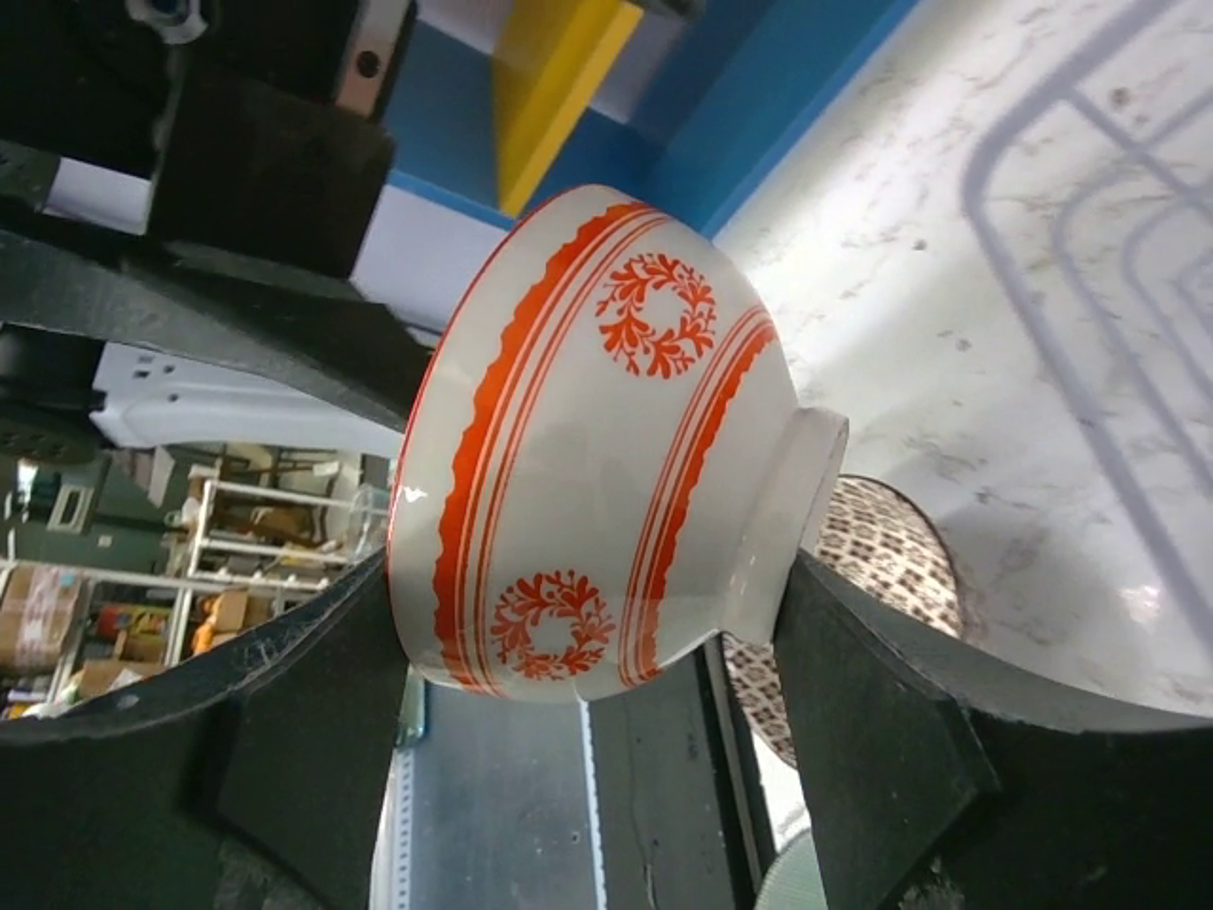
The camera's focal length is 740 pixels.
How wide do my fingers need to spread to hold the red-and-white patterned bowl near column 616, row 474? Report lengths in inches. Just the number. 2.6
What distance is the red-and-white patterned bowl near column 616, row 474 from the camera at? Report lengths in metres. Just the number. 0.114
